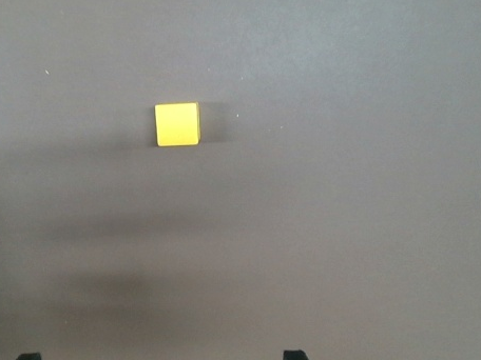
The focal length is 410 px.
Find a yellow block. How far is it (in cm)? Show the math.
Pixel: (177, 119)
Edges: (156, 125), (199, 123)
Span in pixels = √((199 - 156)² + (125 - 123)²) = 43 px
Actual span ≈ 5.4 cm
Depth = focal length · actual span / span in pixels = 410 · 5.4 / 43 = 51.5 cm
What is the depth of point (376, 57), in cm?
49.7
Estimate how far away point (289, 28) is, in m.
0.496
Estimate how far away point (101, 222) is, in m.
0.592
